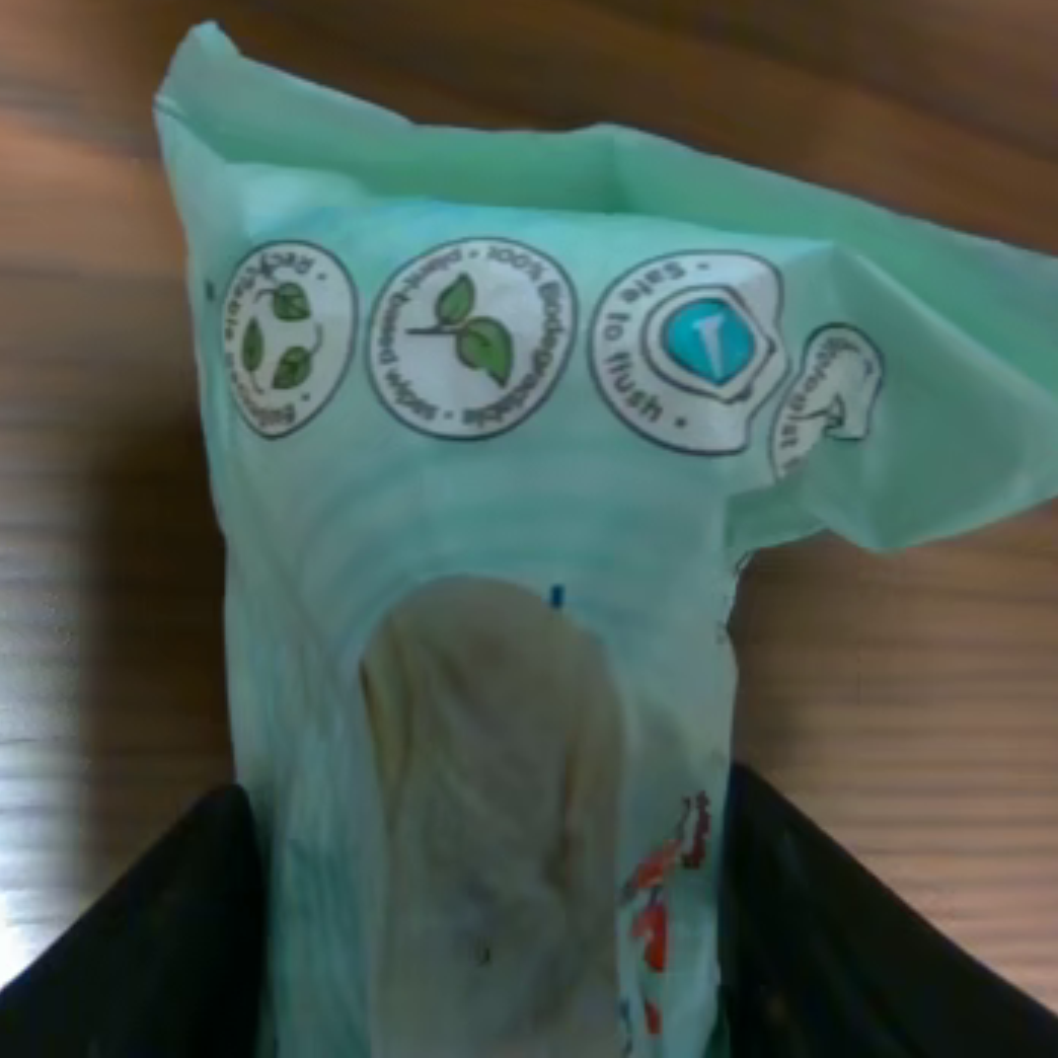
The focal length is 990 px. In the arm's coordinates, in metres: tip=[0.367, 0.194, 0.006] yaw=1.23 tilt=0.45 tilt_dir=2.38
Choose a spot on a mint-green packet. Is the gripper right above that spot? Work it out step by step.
Mint-green packet: at (594, 360)
Spot straight below the gripper: (457, 868)
Gap right in the picture ≈ 0.008 m
Gap up in the picture ≈ 0.047 m
Picture right, in the arm's axes = (cos(yaw), sin(yaw)) = (cos(1.23), sin(1.23)) = (0.334, 0.942)
Picture up, in the arm's axes = (-sin(yaw), cos(yaw)) = (-0.942, 0.334)
Move = gap right × picture right + gap up × picture up = 0.008 × (0.334, 0.942) + 0.047 × (-0.942, 0.334) = (-0.042, 0.023) m
Target = tip + move = (0.367, 0.194) + (-0.042, 0.023) = (0.325, 0.217) m
Distance to move = √((-0.042)² + 0.023²) = 0.048 m
Lined up (within 0.02 m)? 0.048 ≥ 0.02, so no
